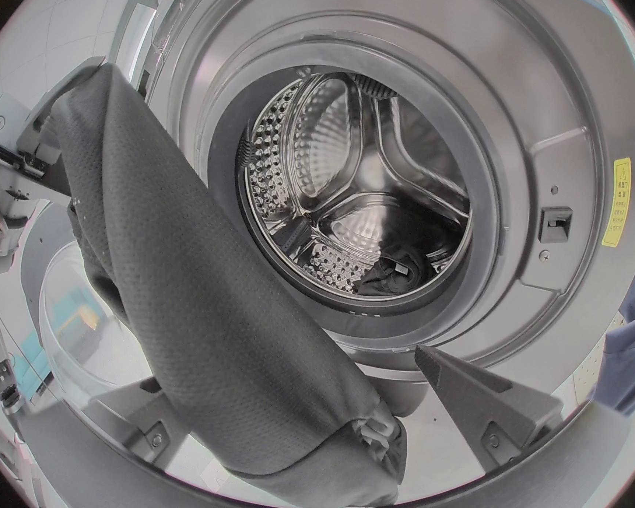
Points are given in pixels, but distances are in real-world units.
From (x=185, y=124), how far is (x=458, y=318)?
13.40 inches

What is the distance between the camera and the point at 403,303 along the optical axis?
0.767 feet

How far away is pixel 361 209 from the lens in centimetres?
45.2

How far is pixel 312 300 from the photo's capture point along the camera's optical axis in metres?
0.309

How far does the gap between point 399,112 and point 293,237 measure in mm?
357

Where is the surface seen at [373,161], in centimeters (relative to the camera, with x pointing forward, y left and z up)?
(35.6, -11.4, 18.8)

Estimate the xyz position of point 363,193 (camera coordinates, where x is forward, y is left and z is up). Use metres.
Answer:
(0.418, -0.105, 0.137)

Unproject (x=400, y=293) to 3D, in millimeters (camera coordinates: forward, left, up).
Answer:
(256, -118, -57)

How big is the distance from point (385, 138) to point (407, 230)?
215mm

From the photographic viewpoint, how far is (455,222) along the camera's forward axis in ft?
1.138

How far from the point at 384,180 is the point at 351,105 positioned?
169 mm

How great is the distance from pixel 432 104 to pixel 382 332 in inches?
9.00

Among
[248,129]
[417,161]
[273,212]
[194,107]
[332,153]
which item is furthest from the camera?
[273,212]

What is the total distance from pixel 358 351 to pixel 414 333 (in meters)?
0.101

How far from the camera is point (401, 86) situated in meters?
0.071

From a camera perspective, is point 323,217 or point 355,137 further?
point 323,217

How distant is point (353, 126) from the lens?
33.4 cm

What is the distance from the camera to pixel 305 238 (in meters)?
0.517

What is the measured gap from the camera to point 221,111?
0.133 m

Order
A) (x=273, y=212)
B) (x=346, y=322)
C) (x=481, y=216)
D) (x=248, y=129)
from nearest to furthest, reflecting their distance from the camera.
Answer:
1. (x=481, y=216)
2. (x=248, y=129)
3. (x=346, y=322)
4. (x=273, y=212)

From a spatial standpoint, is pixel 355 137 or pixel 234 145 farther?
pixel 355 137

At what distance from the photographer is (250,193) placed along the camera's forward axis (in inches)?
11.57

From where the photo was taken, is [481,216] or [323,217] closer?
[481,216]
